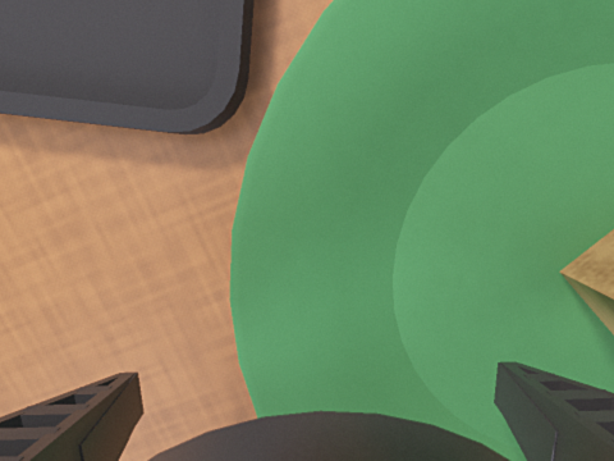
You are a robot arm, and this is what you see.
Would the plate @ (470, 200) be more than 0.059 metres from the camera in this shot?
Yes.

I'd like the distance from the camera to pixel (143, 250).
Approximately 0.131 metres.

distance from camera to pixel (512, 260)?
Approximately 0.118 metres.

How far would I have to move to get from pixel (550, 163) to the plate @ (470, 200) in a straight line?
Approximately 0.027 metres.

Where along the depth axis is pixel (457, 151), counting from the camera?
Approximately 0.113 metres.

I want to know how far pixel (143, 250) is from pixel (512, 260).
Approximately 0.126 metres.

